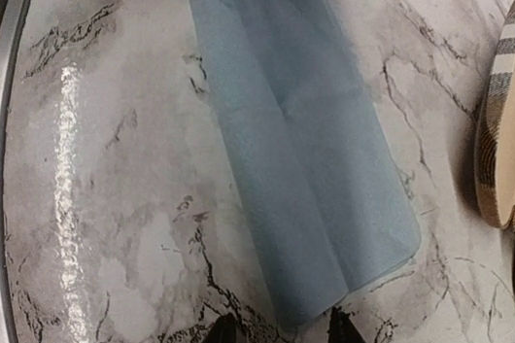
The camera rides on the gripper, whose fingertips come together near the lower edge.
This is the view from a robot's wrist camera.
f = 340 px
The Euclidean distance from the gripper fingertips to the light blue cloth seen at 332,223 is 4.2 cm.
